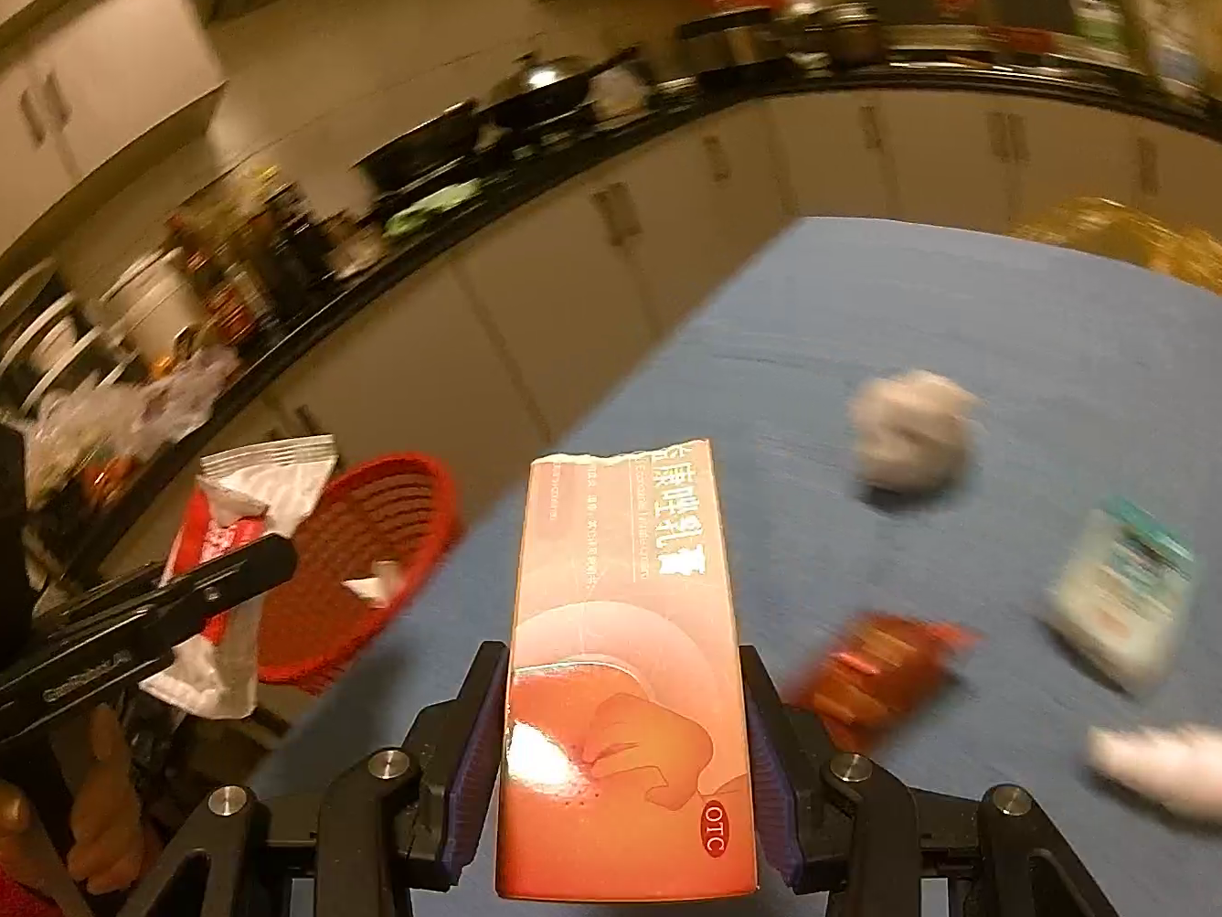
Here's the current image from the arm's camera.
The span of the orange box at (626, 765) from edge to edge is 4.4 centimeters.
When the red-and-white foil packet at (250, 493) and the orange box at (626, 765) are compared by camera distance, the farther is the red-and-white foil packet.
